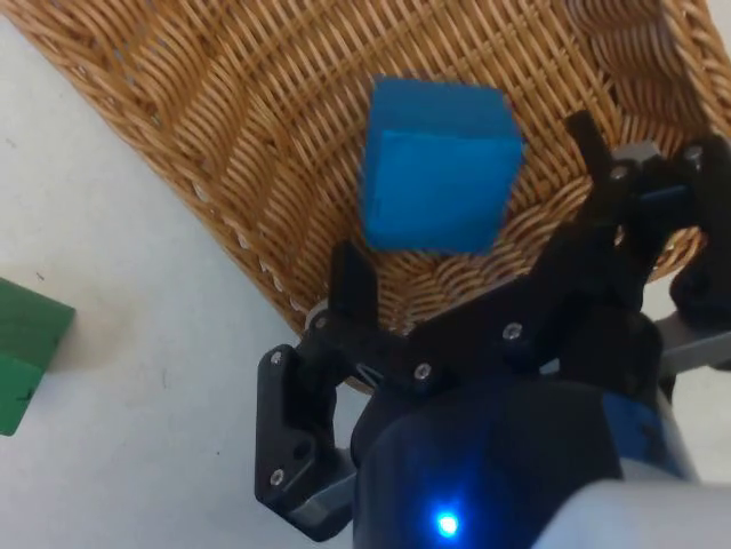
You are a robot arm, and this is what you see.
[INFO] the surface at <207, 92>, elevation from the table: 0.030 metres
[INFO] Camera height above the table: 0.302 metres
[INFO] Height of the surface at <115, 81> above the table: 0.060 metres
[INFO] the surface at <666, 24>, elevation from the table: 0.063 metres
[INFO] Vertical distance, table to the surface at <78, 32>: 0.057 metres
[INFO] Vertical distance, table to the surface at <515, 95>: 0.015 metres
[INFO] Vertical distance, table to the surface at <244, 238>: 0.062 metres
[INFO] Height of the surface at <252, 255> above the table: 0.059 metres
